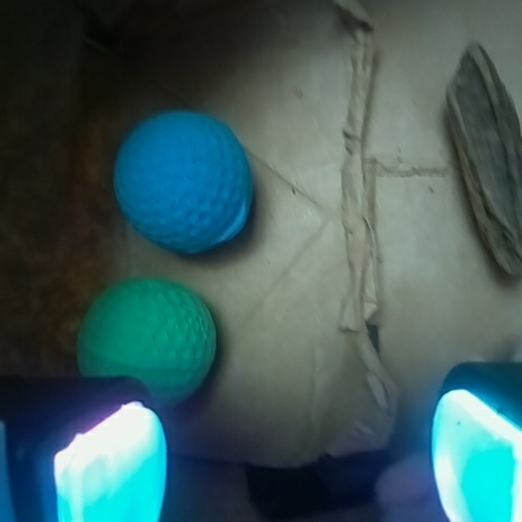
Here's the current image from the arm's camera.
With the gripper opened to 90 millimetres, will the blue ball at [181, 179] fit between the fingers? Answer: yep
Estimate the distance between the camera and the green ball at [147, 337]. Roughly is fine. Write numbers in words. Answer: ninety-nine millimetres
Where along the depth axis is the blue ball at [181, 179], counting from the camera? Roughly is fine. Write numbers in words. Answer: ninety-six millimetres
